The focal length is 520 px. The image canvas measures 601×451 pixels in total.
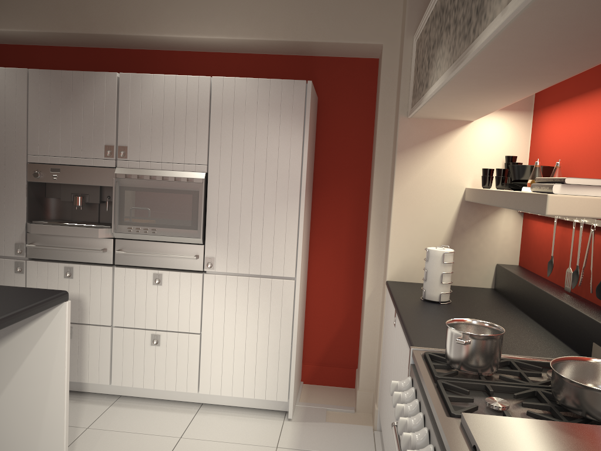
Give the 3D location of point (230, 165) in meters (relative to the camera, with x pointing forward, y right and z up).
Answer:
(3.41, -0.46, 0.37)

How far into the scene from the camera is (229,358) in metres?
3.52

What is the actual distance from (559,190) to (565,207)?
3.7 inches

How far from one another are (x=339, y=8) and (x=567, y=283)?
2289 mm

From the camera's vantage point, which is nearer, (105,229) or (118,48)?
(105,229)

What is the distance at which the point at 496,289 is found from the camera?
331 centimetres

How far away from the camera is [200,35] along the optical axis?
3659mm

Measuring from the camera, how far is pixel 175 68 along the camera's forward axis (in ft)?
13.5

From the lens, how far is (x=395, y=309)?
8.90 ft

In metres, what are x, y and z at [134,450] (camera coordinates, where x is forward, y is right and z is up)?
(3.06, -0.98, -1.34)

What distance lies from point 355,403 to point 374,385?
0.22 meters

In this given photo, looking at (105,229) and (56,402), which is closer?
(56,402)

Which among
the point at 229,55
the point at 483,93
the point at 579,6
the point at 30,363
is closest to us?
the point at 579,6

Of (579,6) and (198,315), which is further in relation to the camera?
(198,315)

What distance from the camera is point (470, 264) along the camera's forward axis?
336 centimetres

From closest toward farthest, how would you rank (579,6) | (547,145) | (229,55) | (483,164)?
(579,6), (547,145), (483,164), (229,55)

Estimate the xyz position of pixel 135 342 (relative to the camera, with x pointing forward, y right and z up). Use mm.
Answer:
(3573, -1134, -821)

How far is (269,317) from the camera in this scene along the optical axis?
11.4 ft

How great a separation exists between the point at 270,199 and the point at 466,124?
1336 millimetres

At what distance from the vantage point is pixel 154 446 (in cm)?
312

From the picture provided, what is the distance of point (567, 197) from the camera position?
196 centimetres

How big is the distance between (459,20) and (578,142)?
1094mm

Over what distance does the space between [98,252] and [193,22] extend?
172 cm
